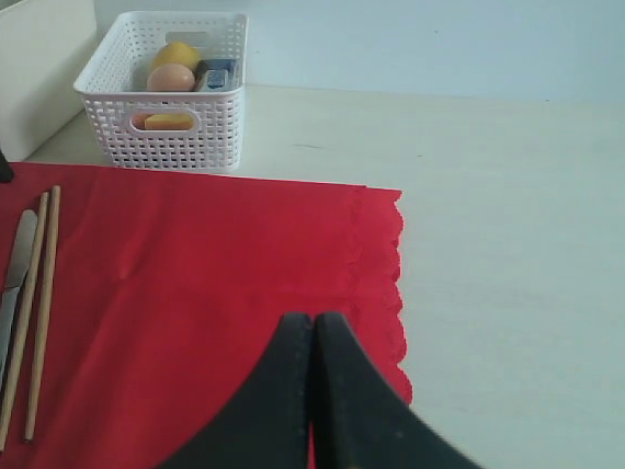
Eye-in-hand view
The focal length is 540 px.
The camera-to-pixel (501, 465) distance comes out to thirty-two centimetres.
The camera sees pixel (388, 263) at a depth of forty-three centimetres.
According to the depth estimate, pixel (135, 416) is thirty-three centimetres from the camera.
